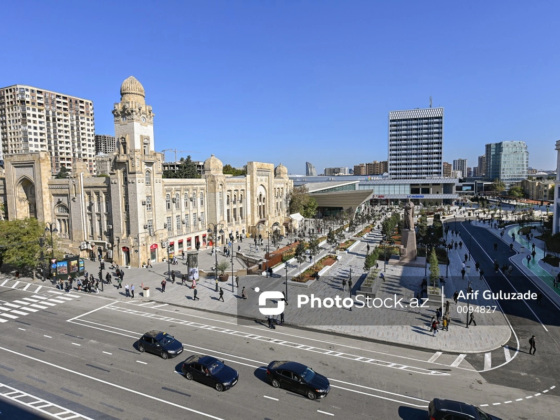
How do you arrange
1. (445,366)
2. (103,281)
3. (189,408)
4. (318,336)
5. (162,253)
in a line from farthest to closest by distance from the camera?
(162,253) > (103,281) > (318,336) > (445,366) > (189,408)

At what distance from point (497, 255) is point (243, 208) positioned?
132 ft

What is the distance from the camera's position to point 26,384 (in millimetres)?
18370

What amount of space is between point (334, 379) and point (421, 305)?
1412cm

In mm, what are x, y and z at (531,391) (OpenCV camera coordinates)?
(12339, 8888, 17439)

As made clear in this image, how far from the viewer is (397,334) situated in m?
24.3

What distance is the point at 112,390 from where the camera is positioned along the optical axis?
57.9 ft

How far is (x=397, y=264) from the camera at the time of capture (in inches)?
1711

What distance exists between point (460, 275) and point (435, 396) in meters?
25.0

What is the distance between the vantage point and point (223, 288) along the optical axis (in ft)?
117

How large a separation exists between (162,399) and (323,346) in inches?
395

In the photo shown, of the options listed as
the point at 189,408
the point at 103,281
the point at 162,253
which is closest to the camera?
the point at 189,408

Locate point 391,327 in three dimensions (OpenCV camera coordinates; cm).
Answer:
(791, 834, 2541)

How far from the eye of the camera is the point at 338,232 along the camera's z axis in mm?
62739

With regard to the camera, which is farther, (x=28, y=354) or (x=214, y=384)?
(x=28, y=354)

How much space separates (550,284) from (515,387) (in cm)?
2247

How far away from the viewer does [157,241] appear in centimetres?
4648

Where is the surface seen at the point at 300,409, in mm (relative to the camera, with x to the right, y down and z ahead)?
(907, 8826, 15972)

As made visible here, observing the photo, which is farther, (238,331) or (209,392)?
(238,331)

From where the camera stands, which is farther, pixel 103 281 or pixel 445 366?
pixel 103 281

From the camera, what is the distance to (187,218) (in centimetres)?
5315

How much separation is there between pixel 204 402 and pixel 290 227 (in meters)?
58.2

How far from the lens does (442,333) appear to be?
79.7ft
